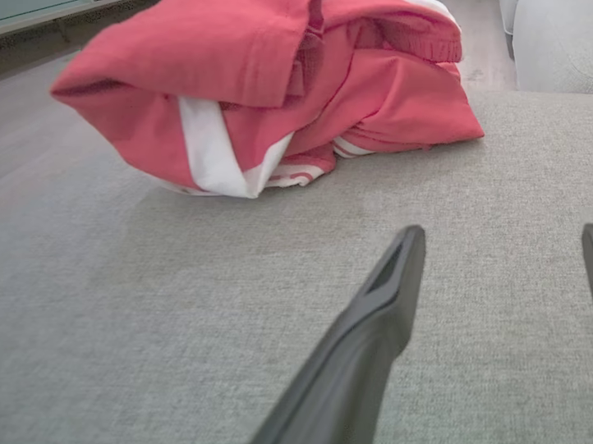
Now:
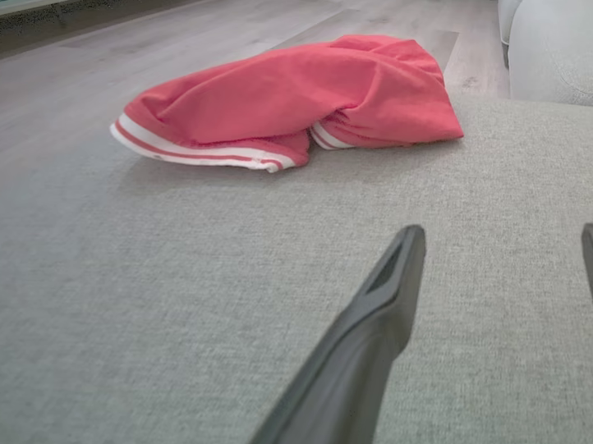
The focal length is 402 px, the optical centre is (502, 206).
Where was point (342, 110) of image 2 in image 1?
[361, 115]
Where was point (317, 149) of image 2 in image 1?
[335, 158]
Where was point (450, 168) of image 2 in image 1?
[473, 171]
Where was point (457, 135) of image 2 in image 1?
[477, 134]
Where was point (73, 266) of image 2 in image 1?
[84, 299]
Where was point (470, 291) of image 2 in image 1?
[509, 307]
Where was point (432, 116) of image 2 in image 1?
[452, 116]
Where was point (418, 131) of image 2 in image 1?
[437, 133]
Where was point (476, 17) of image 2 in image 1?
[477, 8]
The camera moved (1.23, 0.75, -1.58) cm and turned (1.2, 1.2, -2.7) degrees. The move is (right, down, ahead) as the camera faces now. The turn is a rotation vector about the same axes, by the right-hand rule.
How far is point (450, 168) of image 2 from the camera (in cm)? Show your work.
Same point in image 1: (473, 171)
Lens distortion: small
With the camera's turn undone = (473, 171) rotated by (-1.2, -1.2, 2.7) degrees = (466, 178)
Shift in x = 466 - 450 = 16 px
Pixels from centre = 466 - 502 = -36 px
Depth = (focal length · move right - pixels from centre · move ahead) / shift = (402 · 1.23 - (-36) · (-1.58)) / 16 = (494.46 - 56.88) / 16 = 437.58 / 16 = 27.3 cm
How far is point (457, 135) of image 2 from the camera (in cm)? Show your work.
Same point in image 1: (477, 134)
Lens distortion: small
With the camera's turn undone = (477, 134) rotated by (-1.2, -1.2, 2.7) degrees = (472, 141)
Shift in x = 472 - 457 = 15 px
Pixels from centre = 472 - 502 = -30 px
Depth = (focal length · move right - pixels from centre · move ahead) / shift = (402 · 1.23 - (-30) · (-1.58)) / 15 = (494.46 - 47.4) / 15 = 447.06 / 15 = 29.8 cm
